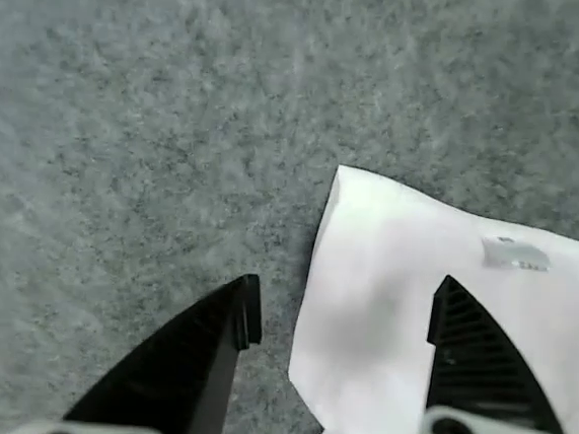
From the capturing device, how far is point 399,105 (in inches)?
5.33

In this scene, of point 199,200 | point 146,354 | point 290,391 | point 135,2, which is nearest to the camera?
point 146,354

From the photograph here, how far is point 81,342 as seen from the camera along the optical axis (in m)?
0.169

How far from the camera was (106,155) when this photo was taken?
0.454 ft

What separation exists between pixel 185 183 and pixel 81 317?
66 millimetres

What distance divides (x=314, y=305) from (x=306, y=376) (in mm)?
34

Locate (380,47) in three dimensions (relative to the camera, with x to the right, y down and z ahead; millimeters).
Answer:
(25, -47, 129)

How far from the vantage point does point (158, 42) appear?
12.6 cm

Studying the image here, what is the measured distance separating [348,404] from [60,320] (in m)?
0.107

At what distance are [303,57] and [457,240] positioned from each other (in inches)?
2.81

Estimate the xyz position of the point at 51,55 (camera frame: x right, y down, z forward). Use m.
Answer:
(-0.066, -0.045, 0.126)

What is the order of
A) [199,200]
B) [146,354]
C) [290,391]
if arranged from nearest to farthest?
[146,354]
[199,200]
[290,391]

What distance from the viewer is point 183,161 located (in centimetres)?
14.0

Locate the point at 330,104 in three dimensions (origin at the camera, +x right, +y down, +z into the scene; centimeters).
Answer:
(1.2, -3.3, 13.5)

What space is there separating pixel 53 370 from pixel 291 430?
0.319 ft

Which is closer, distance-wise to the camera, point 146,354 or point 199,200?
point 146,354

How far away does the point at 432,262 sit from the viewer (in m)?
0.143

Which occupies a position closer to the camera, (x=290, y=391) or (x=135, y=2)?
(x=135, y=2)

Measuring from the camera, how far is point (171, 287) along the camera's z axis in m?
0.159

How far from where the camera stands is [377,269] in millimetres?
146

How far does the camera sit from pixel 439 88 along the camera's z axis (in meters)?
0.134

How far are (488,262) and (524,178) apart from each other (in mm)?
29

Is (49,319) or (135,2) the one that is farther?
(49,319)
